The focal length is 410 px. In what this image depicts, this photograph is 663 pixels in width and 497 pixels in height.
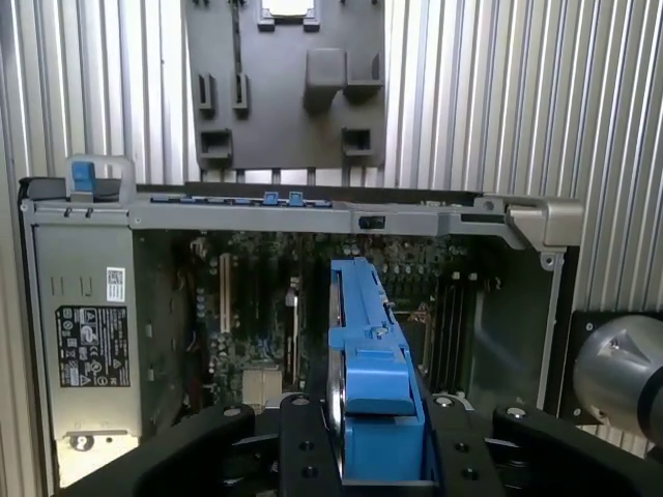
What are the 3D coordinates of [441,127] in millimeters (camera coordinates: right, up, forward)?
(125, 143, 465)

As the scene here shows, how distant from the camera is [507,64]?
0.462 meters

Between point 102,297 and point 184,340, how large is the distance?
0.143 meters

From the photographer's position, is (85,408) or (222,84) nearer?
(85,408)

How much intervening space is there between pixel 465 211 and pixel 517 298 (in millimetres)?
125

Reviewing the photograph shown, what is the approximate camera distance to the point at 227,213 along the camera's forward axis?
0.289 metres

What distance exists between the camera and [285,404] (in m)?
0.115

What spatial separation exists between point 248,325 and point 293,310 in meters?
0.093

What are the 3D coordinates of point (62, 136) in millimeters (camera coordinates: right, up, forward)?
(-284, 124, 426)

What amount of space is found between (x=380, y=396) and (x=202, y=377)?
0.386 m

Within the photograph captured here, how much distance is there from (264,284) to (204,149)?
15.4 centimetres

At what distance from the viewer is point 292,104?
439 millimetres

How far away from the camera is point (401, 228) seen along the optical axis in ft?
0.993

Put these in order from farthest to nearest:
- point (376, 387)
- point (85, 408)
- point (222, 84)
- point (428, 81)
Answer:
point (428, 81) → point (222, 84) → point (85, 408) → point (376, 387)

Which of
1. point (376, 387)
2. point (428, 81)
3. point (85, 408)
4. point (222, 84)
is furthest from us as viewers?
point (428, 81)

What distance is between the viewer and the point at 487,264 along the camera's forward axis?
17.67 inches

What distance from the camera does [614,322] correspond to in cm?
51.8

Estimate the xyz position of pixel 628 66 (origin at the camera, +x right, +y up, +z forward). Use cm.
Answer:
(34.9, 22.1, 47.8)

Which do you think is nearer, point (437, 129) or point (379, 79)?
point (379, 79)

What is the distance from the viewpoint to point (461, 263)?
0.464 metres

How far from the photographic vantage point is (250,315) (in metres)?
0.454

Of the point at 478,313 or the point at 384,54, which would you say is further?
the point at 478,313

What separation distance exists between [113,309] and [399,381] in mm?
257
